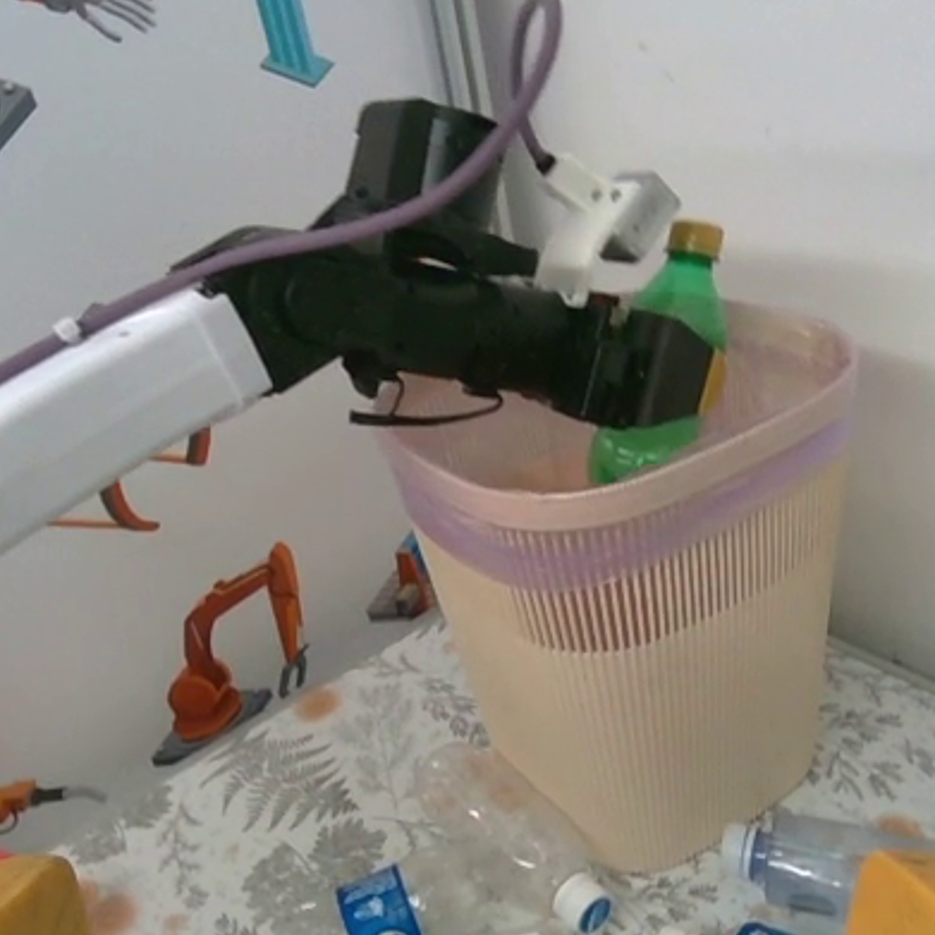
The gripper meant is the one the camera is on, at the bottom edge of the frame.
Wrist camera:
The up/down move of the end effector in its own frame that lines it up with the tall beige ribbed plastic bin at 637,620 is 175 mm down.
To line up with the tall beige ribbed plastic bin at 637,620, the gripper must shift right.
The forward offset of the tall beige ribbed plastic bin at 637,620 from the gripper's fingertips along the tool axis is 358 mm.
